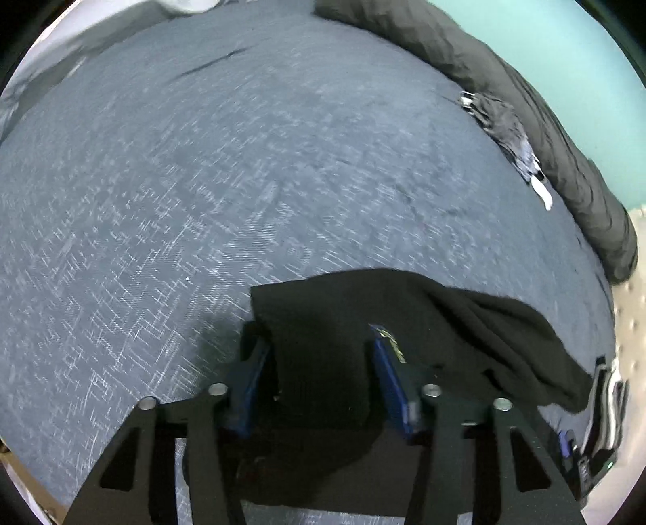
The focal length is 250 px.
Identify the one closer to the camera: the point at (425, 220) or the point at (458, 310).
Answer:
the point at (458, 310)
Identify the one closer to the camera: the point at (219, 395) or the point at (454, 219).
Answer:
the point at (219, 395)
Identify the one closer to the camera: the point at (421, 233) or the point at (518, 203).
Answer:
the point at (421, 233)
